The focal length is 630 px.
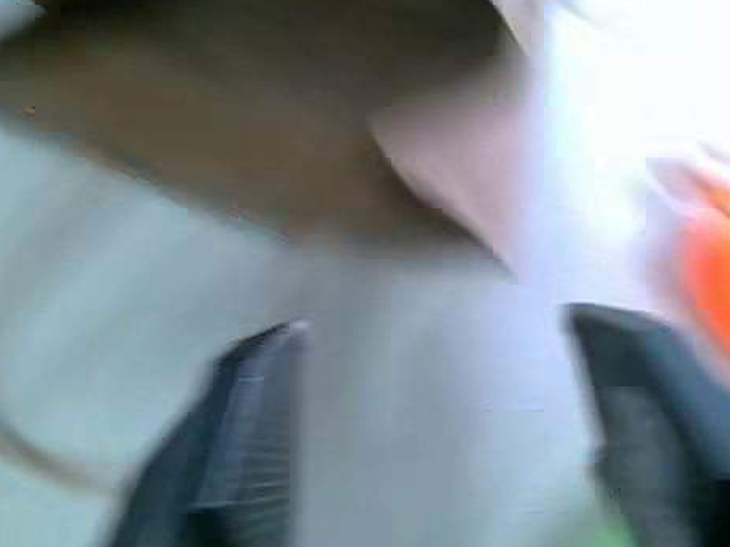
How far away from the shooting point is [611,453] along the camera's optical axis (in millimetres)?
87

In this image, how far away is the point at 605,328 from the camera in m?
0.091

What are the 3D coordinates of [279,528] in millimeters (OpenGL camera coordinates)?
(-10, -31, -75)

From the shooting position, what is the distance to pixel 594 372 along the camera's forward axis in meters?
0.095

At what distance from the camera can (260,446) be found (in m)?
0.072

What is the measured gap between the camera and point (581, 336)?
101 millimetres

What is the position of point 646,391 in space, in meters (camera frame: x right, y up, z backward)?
(0.034, -0.015, -0.075)

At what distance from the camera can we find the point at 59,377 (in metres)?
0.180

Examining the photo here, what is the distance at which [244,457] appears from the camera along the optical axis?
6.8 centimetres

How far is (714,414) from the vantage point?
6.7 centimetres

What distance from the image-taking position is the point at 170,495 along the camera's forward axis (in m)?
0.064

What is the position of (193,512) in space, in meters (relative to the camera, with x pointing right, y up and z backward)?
(-0.017, -0.024, -0.062)
